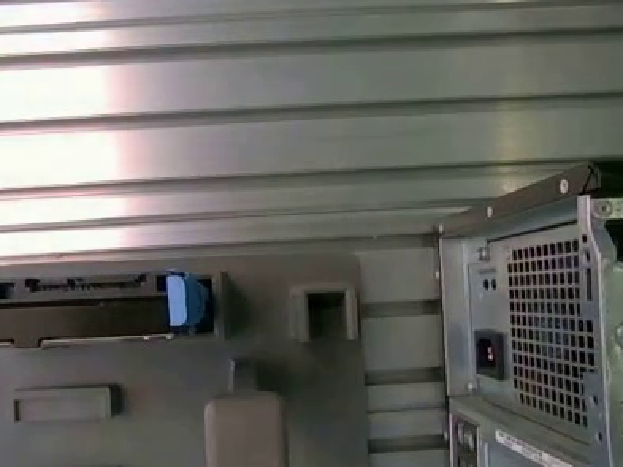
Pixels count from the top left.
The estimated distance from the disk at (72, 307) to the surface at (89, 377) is 15.5 cm.
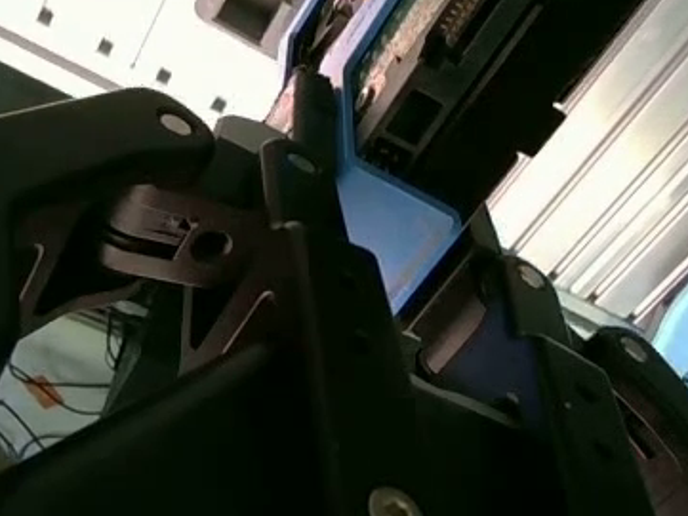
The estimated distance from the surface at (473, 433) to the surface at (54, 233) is 5.6 cm.
